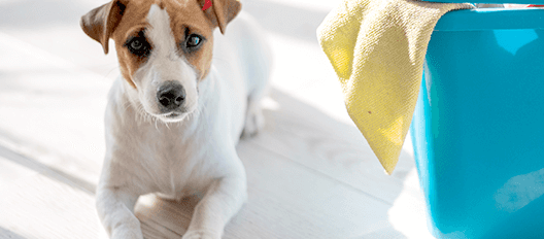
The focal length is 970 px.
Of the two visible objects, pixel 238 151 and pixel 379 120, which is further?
pixel 238 151

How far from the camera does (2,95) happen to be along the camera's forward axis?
1.60 m

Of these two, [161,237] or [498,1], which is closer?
[498,1]

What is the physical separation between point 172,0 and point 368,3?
0.23 meters

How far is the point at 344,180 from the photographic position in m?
1.29

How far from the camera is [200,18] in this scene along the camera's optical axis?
1.14 meters

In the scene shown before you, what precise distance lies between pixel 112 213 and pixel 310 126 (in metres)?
0.39

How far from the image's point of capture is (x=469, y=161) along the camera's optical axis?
1.04m

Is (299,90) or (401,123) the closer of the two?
(401,123)

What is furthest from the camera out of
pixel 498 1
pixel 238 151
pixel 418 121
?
pixel 238 151

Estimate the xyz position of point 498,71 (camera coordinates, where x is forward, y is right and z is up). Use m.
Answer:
(0.98, 0.23, 0.05)

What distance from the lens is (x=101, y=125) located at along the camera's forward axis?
148 centimetres

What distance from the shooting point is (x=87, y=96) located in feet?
5.19

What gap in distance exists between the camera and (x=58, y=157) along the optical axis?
1.40 metres

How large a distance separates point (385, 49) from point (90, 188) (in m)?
0.50

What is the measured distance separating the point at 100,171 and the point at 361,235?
0.40 m

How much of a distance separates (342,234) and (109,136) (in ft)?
1.01

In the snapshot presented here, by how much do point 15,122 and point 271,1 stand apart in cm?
66

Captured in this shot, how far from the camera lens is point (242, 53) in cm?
140

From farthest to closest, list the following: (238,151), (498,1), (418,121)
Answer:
(238,151)
(418,121)
(498,1)

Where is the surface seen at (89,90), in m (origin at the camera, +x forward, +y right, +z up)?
(1.60, -0.29, 0.05)

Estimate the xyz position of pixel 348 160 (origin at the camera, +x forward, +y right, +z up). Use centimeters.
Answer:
(135, 11, -6)

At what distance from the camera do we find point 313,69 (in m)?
1.66
